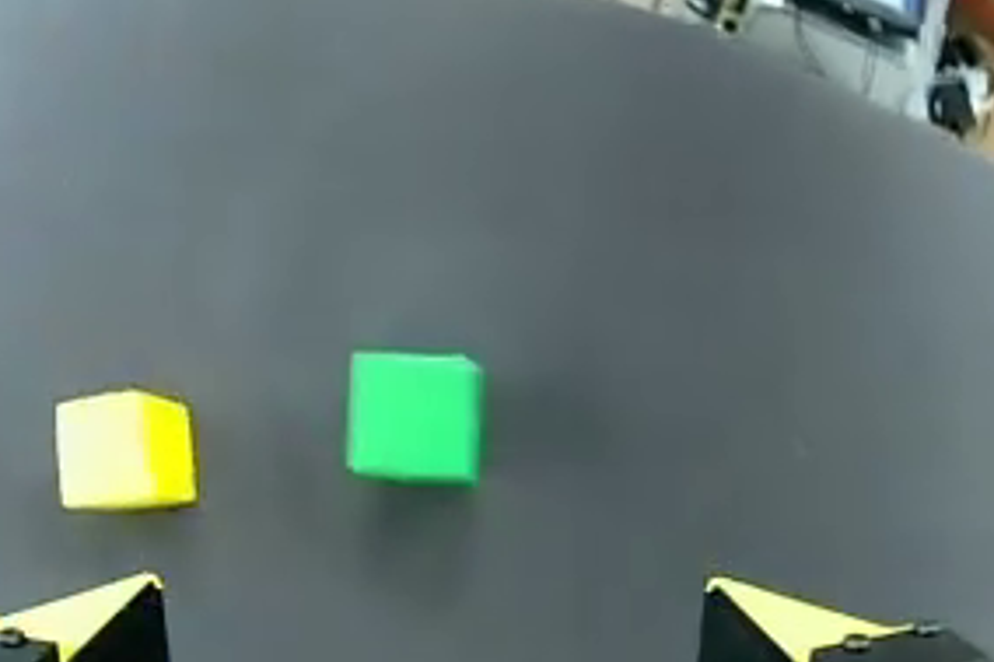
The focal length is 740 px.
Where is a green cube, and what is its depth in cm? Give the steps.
Location: (414, 401)
Opposite edges: (351, 416), (481, 416)
Apparent size = 481 - 351 = 130 px
Actual size: about 3.2 cm
Distance = focal length * actual size / apparent size = 740 * 3.2 / 130 = 18.2 cm
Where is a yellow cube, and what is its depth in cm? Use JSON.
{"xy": [120, 443], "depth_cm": 19.0}
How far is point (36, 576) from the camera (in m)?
0.214
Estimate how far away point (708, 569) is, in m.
0.191
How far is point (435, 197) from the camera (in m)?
0.229
